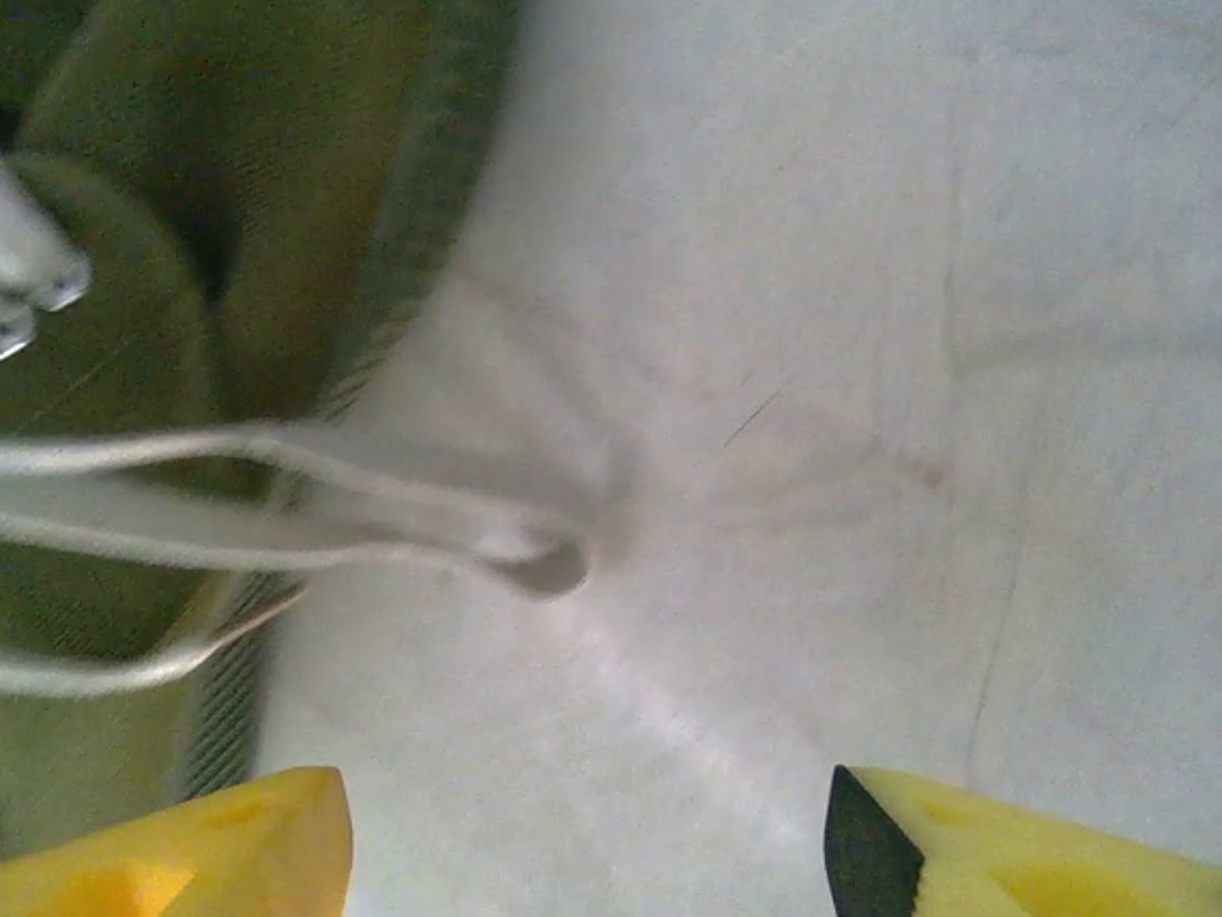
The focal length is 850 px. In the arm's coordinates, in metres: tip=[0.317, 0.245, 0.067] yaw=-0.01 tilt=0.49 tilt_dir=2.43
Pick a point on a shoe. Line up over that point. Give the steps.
Shoe: at (187, 192)
Going straight down, the gripper lands at: (710, 654)
Gap right in the picture ≈ -0.064 m
Gap up in the picture ≈ 0.073 m
Picture right, in the arm's axes = (cos(yaw), sin(yaw)) = (cos(-0.01), sin(-0.01)) = (1.000, -0.010)
Picture up, in the arm's axes = (-sin(yaw), cos(yaw)) = (0.010, 1.000)
Move = gap right × picture right + gap up × picture up = -0.064 × (1.000, -0.010) + 0.073 × (0.010, 1.000) = (-0.063, 0.074) m
Target = tip + move = (0.317, 0.245) + (-0.063, 0.074) = (0.254, 0.319) m
Length of the move = √((-0.063)² + 0.074²) = 0.097 m
Already lined up (within 0.02 m)? 0.097 ≥ 0.02, so no
